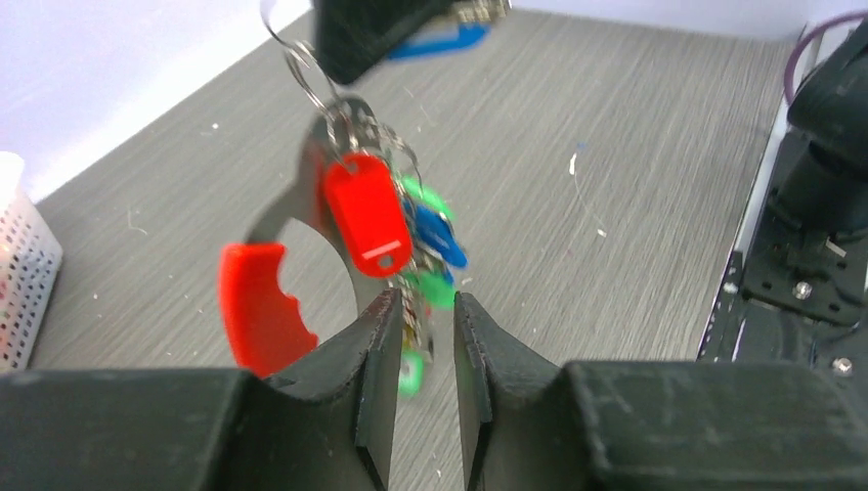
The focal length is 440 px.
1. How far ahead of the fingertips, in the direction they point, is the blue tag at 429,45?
1.4 inches
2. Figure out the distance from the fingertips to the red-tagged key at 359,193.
1.6 inches
